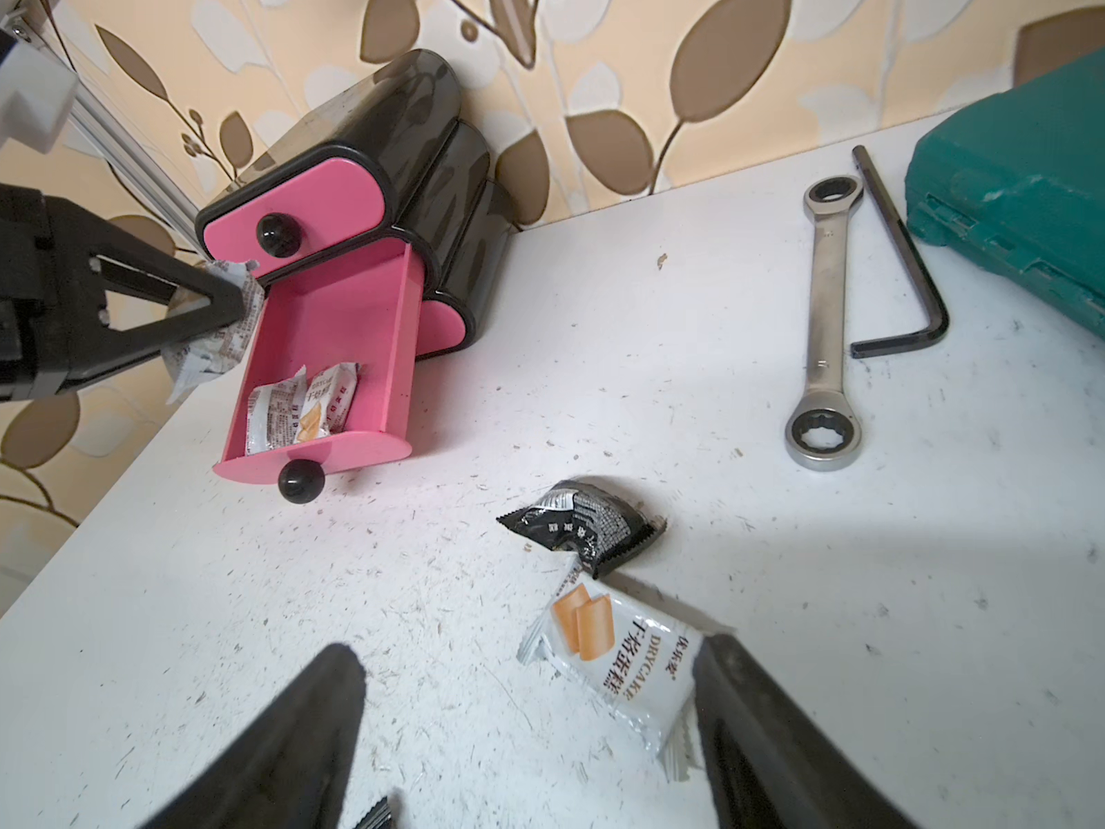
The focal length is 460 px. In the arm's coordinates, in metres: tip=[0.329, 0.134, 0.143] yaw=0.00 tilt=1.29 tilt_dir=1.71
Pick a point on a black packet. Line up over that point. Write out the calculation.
Black packet: pixel (585, 522)
Spot straight below the gripper: (671, 792)
Offset right in the image ≈ -0.015 m
Offset up in the image ≈ 0.100 m
Image right, in the arm's axes = (cos(yaw), sin(yaw)) = (cos(0.00), sin(0.00)) = (1.000, 0.000)
Image up, in the arm's axes = (-sin(yaw), cos(yaw)) = (0.000, 1.000)
Move = offset right × image right + offset up × image up = -0.015 × (1.000, 0.000) + 0.100 × (0.000, 1.000) = (-0.015, 0.100) m
Target = tip + move = (0.329, 0.134) + (-0.015, 0.100) = (0.314, 0.234) m
Length of the move = √((-0.015)² + 0.100²) = 0.101 m
Already lined up (within 0.02 m)? 0.101 ≥ 0.02, so no
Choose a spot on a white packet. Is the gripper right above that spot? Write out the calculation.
White packet: pixel (608, 640)
Spot straight below the gripper: (671, 792)
Offset right in the image ≈ -0.014 m
Offset up in the image ≈ 0.050 m
Image right, in the arm's axes = (cos(yaw), sin(yaw)) = (cos(0.00), sin(0.00)) = (1.000, 0.000)
Image up, in the arm's axes = (-sin(yaw), cos(yaw)) = (0.000, 1.000)
Move = offset right × image right + offset up × image up = -0.014 × (1.000, 0.000) + 0.050 × (0.000, 1.000) = (-0.014, 0.050) m
Target = tip + move = (0.329, 0.134) + (-0.014, 0.050) = (0.315, 0.184) m
Length of the move = √((-0.014)² + 0.050²) = 0.052 m
Lined up (within 0.02 m)? 0.052 ≥ 0.02, so no
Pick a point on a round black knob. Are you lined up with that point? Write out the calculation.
Round black knob: pixel (304, 473)
Spot straight below the gripper: (671, 792)
Offset right in the image ≈ -0.207 m
Offset up in the image ≈ 0.170 m
Image right, in the arm's axes = (cos(yaw), sin(yaw)) = (cos(0.00), sin(0.00)) = (1.000, 0.000)
Image up, in the arm's axes = (-sin(yaw), cos(yaw)) = (0.000, 1.000)
Move = offset right × image right + offset up × image up = -0.207 × (1.000, 0.000) + 0.170 × (0.000, 1.000) = (-0.207, 0.170) m
Target = tip + move = (0.329, 0.134) + (-0.207, 0.170) = (0.122, 0.304) m
Length of the move = √((-0.207)² + 0.170²) = 0.268 m
Lined up (within 0.02 m)? 0.268 ≥ 0.02, so no
